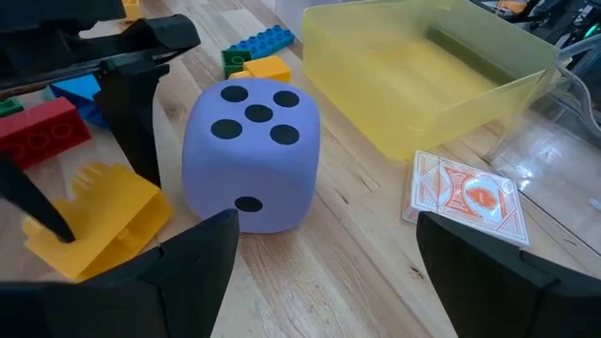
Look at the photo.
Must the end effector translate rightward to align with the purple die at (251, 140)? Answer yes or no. No.
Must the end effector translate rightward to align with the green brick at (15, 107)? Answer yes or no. No.
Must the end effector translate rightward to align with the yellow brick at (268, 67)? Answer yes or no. No.
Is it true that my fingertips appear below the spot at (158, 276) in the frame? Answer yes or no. No.
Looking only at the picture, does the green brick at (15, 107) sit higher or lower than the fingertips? In the picture, the green brick at (15, 107) appears higher than the fingertips.
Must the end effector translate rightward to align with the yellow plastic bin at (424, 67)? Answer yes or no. Yes.
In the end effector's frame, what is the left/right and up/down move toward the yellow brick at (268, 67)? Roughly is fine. It's 4 centimetres to the left and 4 centimetres up.
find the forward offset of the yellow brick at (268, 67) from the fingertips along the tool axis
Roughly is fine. That'd be 22 centimetres.
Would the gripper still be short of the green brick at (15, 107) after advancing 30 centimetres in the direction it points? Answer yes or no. No.
